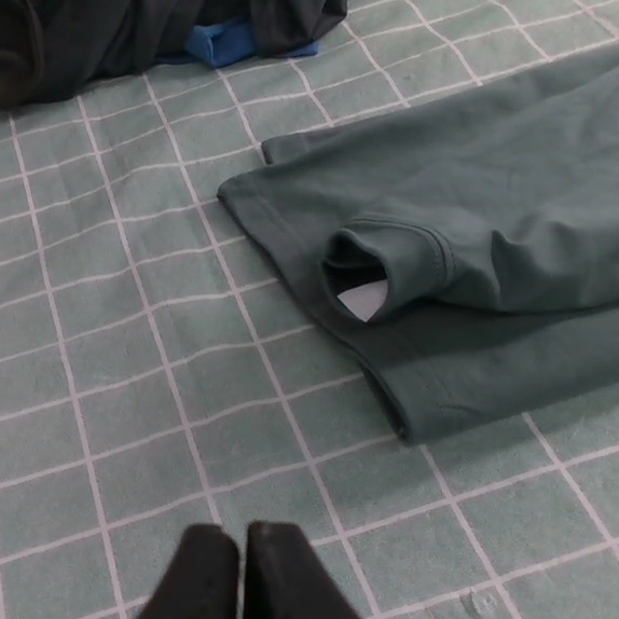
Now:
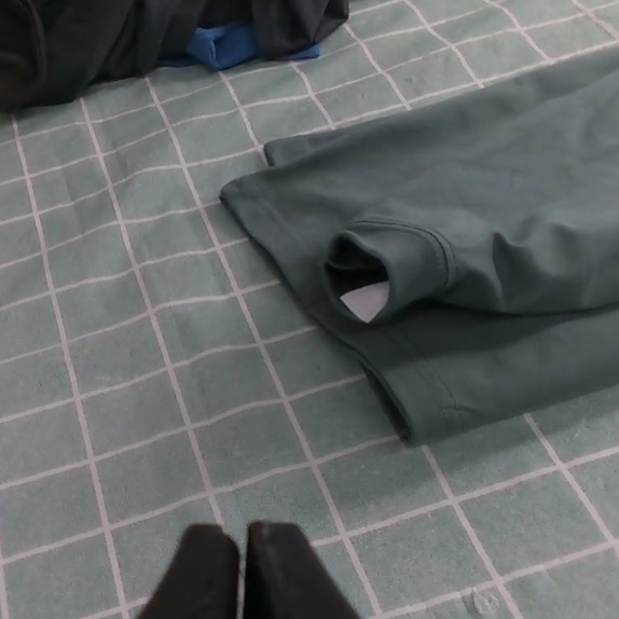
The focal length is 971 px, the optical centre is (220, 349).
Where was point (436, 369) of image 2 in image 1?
[434, 368]
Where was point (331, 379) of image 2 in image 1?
[329, 378]
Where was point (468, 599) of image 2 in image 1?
[466, 598]
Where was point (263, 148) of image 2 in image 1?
[261, 146]
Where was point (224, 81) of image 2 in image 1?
[222, 79]
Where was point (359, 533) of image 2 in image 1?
[357, 532]
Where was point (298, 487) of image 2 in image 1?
[295, 487]
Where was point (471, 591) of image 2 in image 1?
[470, 591]
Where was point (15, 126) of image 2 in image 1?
[12, 124]
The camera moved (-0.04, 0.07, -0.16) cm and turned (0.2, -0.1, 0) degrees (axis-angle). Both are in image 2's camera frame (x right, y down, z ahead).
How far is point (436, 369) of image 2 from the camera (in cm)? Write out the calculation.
In image 1: (434, 368)
Lens distortion: small
Corrected for the turn = (434, 368) rotated by (-0.2, 0.1, 0) degrees = (436, 371)
Disparity in y = 371 - 369 = 2 px, too small to triangulate
Depth ≈ 41.1 cm
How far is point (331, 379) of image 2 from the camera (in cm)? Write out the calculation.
In image 1: (329, 378)
Lens distortion: small
Corrected for the turn = (329, 378) rotated by (-0.2, 0.1, 0) degrees = (331, 381)
Disparity in y = 381 - 379 = 2 px, too small to triangulate
Depth ≈ 45.8 cm
